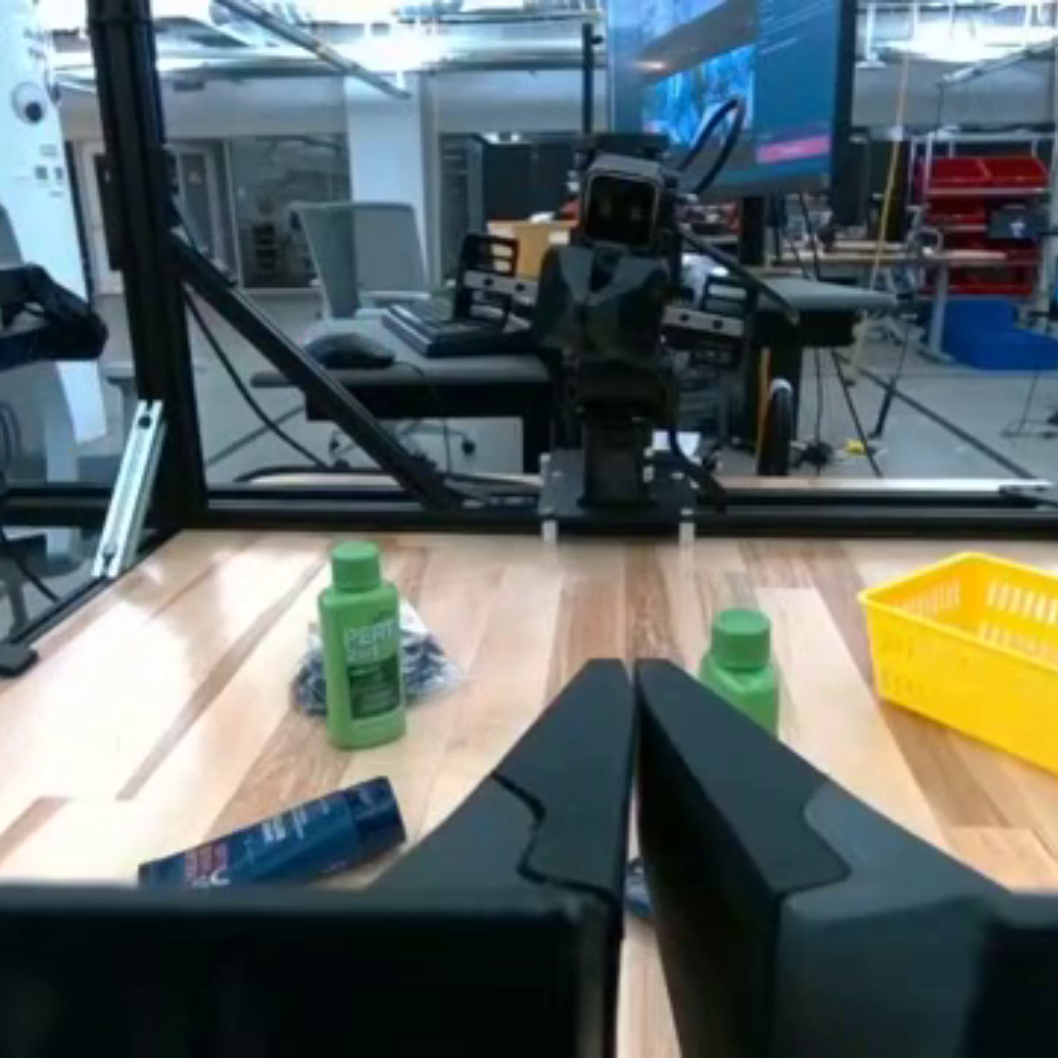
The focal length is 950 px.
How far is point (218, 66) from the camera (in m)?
4.112
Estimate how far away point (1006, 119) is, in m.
4.334
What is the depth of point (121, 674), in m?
0.548
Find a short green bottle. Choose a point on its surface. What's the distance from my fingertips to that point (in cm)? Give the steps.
Where the fingertips would meet: pixel (630, 698), depth ≈ 10.9 cm
Short green bottle: pixel (357, 606), depth ≈ 44.4 cm
Ahead = object depth - fingertip depth = 44.4 - 10.9 = 33.5 cm
Right of the fingertips ≈ -9.5 cm
Down from the fingertips ≈ 1.4 cm
Straight-line distance = sqrt(ahead^2 + right^2 + down^2) = sqrt(33.5^2 + (-9.5)^2 + 1.4^2) = 34.8 cm
